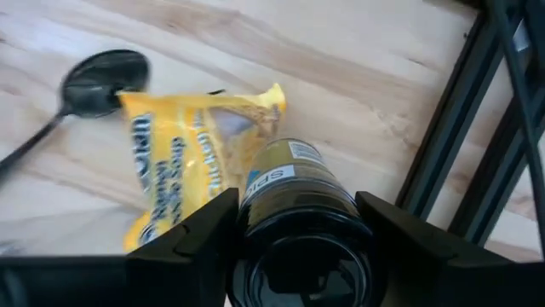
Would denying that the black spoon @ (114, 72) is to the right of the yellow ramen noodle soup packet @ (199, 135) be a mistake? Format: JSON
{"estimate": "no"}

Should a gripper that must stay clear of the yellow ramen noodle soup packet @ (199, 135) avoid moving left from the black spoon @ (114, 72), as seen by the camera? Format: JSON
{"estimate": "no"}

